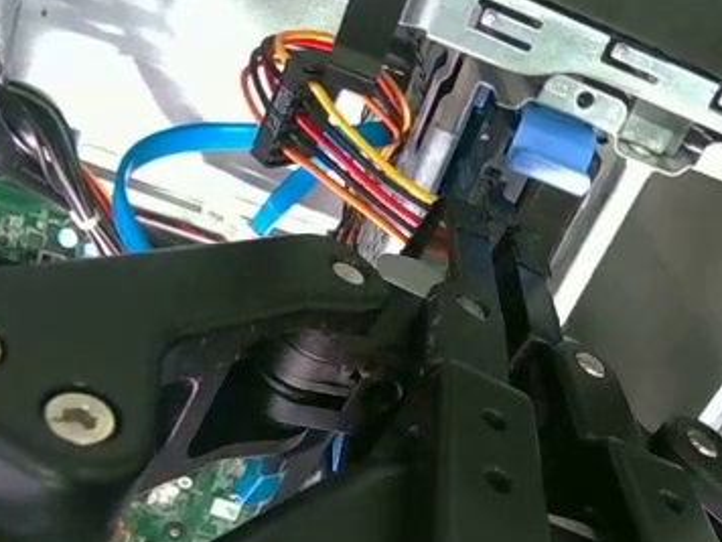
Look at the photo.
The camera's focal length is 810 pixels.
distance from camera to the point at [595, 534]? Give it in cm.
about 8.9 cm

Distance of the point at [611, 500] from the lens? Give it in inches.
about 3.6 in

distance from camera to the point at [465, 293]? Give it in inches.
about 4.8 in

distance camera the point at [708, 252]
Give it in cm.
about 22.7 cm

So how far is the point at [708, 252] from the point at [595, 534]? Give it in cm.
about 16.0 cm

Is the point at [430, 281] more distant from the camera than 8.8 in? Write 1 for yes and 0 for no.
0

